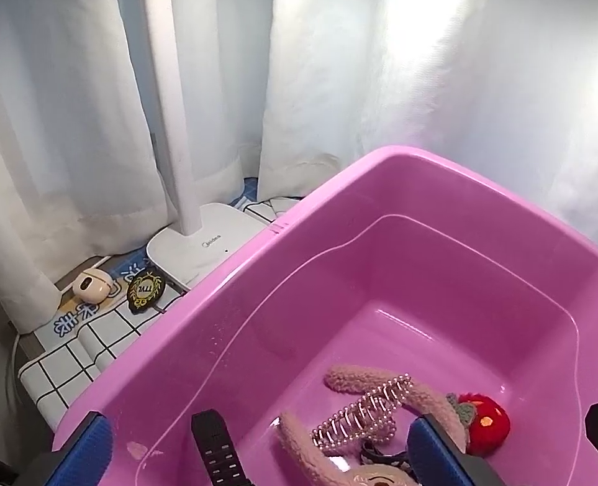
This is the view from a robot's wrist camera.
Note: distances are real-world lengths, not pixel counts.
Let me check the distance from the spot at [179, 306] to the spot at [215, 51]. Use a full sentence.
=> The segment joining the spot at [179, 306] and the spot at [215, 51] has a length of 32.3 cm.
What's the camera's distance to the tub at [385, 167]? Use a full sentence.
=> Looking through the camera, the tub at [385, 167] is about 30.3 cm away.
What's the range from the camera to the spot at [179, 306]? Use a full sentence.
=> The spot at [179, 306] lies at roughly 17.8 cm from the camera.
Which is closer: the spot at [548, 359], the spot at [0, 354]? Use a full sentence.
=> Looking at the spot at [548, 359] and the spot at [0, 354], what sits nearer the lens is the spot at [548, 359].
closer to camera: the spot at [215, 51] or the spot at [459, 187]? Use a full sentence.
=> Of the spot at [459, 187] and the spot at [215, 51], the one nearer the lens is the spot at [459, 187].
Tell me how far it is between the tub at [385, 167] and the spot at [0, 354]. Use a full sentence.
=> Going straight from the tub at [385, 167] to the spot at [0, 354] covers 50.6 cm.
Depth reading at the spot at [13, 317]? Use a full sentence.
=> From the viewpoint of this photo, the spot at [13, 317] is 32.8 cm away.
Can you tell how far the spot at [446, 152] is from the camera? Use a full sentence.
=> The picture puts the spot at [446, 152] at a depth of 33.2 cm.
